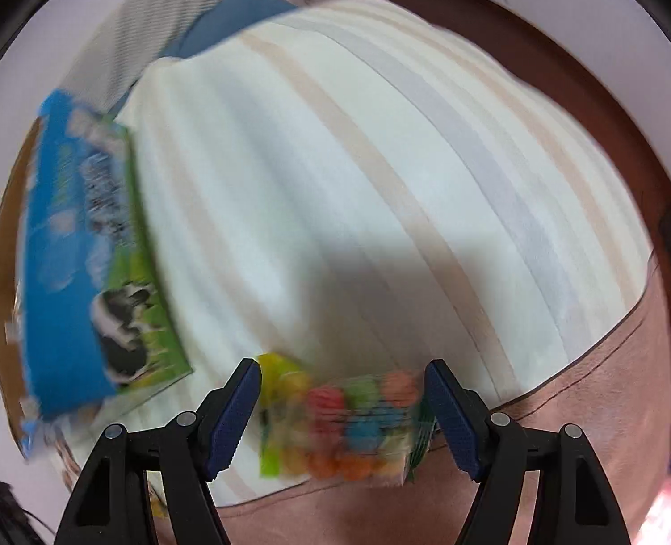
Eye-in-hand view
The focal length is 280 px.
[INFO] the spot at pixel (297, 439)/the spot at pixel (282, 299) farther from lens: the spot at pixel (282, 299)
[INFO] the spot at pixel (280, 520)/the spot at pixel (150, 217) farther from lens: the spot at pixel (150, 217)
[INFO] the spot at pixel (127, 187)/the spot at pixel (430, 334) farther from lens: the spot at pixel (127, 187)
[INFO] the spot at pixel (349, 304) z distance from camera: 11.9 cm
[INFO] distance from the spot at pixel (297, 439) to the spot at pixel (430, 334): 7.3 cm
